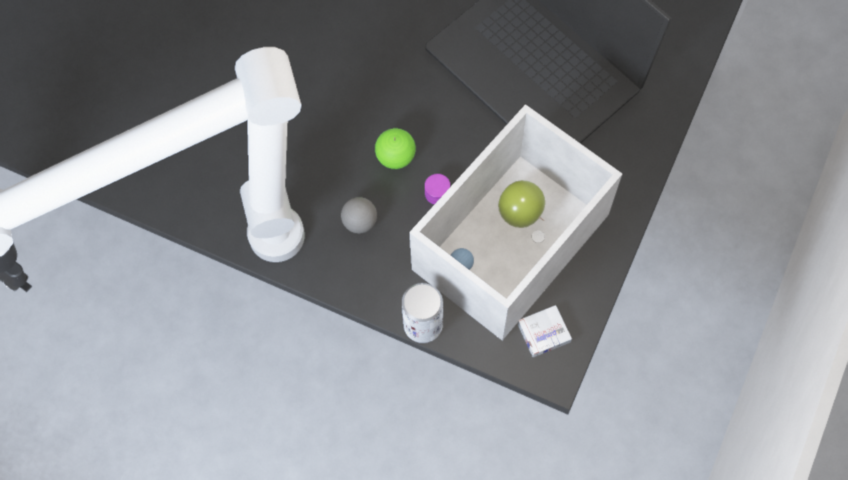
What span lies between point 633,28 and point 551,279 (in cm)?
46.4

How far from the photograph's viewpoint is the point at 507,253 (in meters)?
2.072

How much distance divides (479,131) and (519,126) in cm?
17.0

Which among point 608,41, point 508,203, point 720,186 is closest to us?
point 508,203

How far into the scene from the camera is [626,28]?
2.097 meters

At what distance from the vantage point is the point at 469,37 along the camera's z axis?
222.5cm

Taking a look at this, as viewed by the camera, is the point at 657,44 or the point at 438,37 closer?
the point at 657,44

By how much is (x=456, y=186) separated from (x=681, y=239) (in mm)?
1126

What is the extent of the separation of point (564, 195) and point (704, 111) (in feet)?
3.481

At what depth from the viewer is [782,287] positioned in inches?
110.08

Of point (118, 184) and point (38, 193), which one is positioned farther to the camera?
point (118, 184)

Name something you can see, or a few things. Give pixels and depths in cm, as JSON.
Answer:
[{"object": "ball", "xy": [463, 257], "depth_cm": 202.5}, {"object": "box", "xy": [544, 331], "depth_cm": 199.9}]

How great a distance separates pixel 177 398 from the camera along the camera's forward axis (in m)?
2.771

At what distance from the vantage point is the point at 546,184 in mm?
2120

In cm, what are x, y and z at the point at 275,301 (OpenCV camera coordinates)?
(-35.6, 14.8, 285.7)

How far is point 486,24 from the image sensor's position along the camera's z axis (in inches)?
87.96

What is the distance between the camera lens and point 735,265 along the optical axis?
2.875 meters

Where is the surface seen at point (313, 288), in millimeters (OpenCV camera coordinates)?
(-191, 84, 2056)
